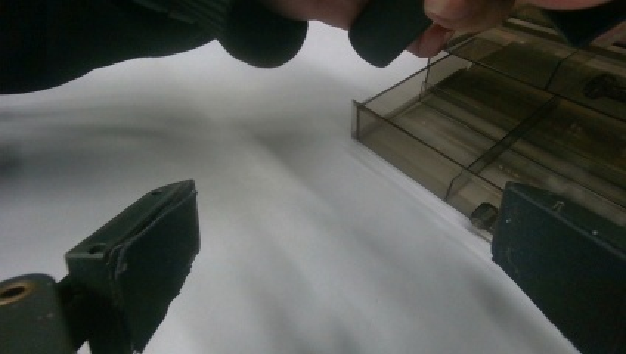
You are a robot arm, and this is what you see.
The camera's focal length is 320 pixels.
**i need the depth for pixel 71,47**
Around 18.3cm.

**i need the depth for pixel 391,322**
Around 13.9cm.

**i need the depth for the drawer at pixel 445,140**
Around 21.8cm.

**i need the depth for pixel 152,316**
Around 6.8cm.

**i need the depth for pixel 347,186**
Around 19.6cm.

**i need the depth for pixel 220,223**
Around 18.2cm.

